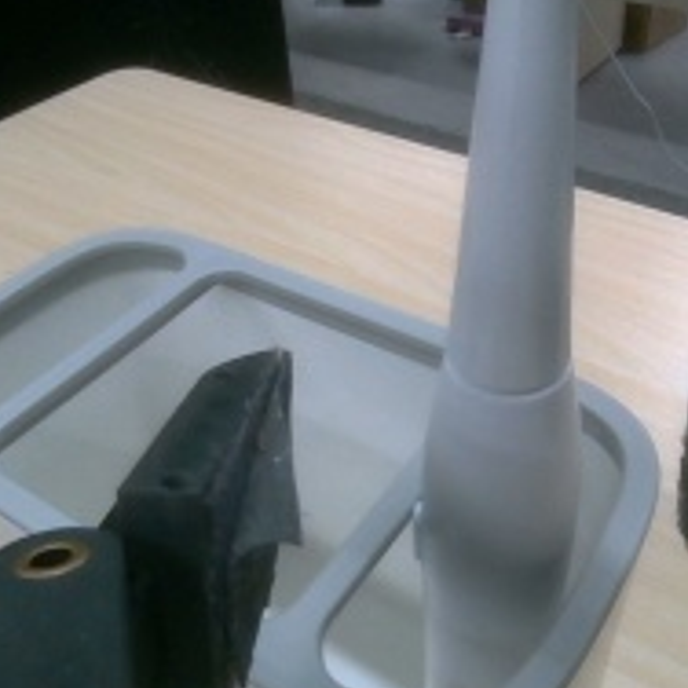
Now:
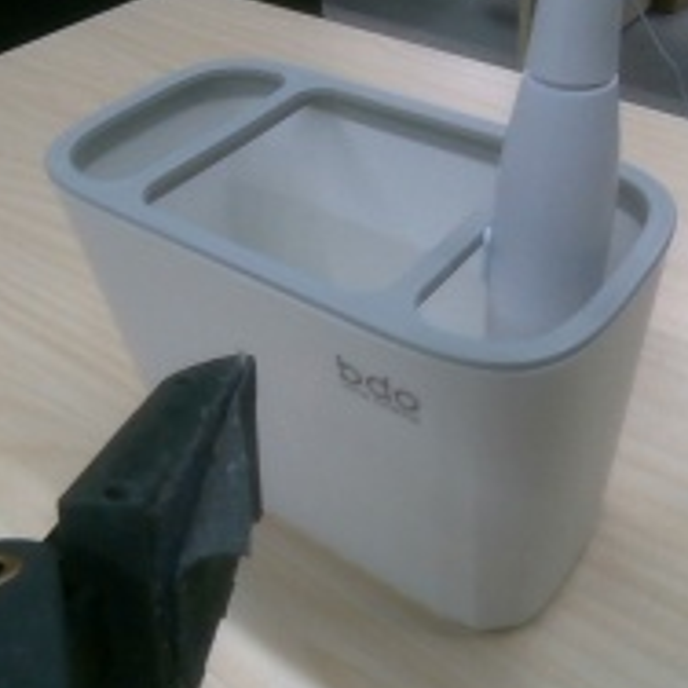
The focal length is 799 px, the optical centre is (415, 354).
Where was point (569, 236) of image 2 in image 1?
[519, 548]
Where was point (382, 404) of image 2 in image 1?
out of view
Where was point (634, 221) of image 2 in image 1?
[609, 459]
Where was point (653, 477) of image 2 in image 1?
[645, 685]
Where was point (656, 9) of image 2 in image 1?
[627, 49]
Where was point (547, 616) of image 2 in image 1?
out of view
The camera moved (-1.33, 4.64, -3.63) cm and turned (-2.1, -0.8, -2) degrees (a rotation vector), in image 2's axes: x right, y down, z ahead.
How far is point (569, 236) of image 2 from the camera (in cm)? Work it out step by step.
Match in image 1: (519, 548)
Lens distortion: small
Without the rotation = (519, 548) rotated by (2.1, 0.8, 2) degrees = (523, 521)
Shift in y = 521 - 236 = 285 px
Pixels from centre = 521 - 354 = 167 px
Depth = (focal length * move down - pixels from centre * move ahead) / shift = (799 * 4.64 - 167 * (-3.63)) / 285 = (3707.36 - (-606.21)) / 285 = 4313.57 / 285 = 15.1 cm
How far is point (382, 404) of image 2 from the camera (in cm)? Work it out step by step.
Match in image 1: out of view, so can't triangulate
Estimated depth: about 16.4 cm
